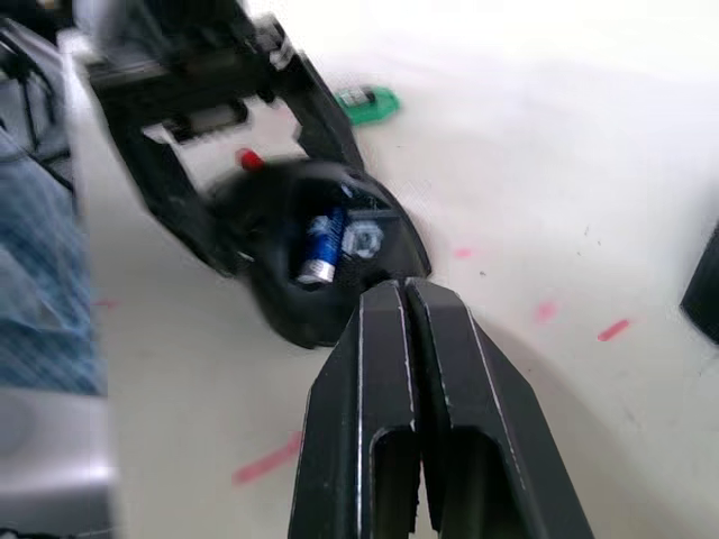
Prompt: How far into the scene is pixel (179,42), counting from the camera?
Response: 6.0 in

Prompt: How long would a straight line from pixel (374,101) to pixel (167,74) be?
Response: 5.2 in

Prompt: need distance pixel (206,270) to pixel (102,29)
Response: 3.7 in

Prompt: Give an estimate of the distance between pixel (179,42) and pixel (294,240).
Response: 3.2 in

